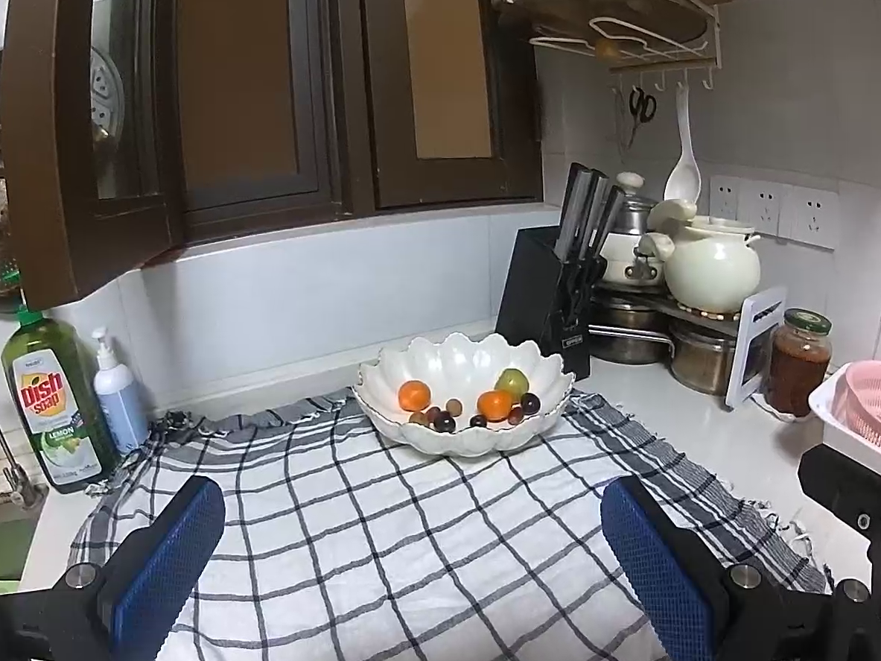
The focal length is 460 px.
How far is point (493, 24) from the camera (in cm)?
70.6
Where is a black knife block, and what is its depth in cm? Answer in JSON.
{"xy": [548, 294], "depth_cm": 62.2}
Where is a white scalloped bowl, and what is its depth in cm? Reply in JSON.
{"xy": [461, 368], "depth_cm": 69.6}
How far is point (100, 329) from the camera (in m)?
0.493
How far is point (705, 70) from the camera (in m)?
0.510
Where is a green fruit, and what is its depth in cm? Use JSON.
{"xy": [514, 381], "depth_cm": 60.9}
